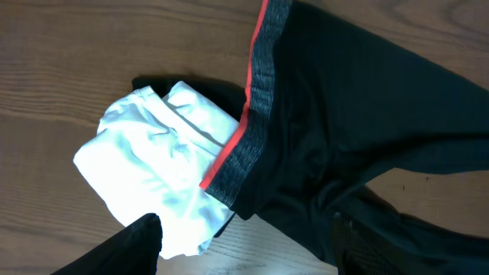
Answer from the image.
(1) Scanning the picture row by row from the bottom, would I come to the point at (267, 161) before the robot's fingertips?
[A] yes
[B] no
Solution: [B] no
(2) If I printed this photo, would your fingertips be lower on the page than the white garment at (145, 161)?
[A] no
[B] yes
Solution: [B] yes
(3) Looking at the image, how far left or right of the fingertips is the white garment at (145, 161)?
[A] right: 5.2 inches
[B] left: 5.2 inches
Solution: [B] left: 5.2 inches
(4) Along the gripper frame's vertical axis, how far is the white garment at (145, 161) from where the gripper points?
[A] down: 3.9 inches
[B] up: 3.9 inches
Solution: [A] down: 3.9 inches
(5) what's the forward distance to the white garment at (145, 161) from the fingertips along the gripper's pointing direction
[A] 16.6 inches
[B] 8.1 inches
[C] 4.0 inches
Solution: [B] 8.1 inches
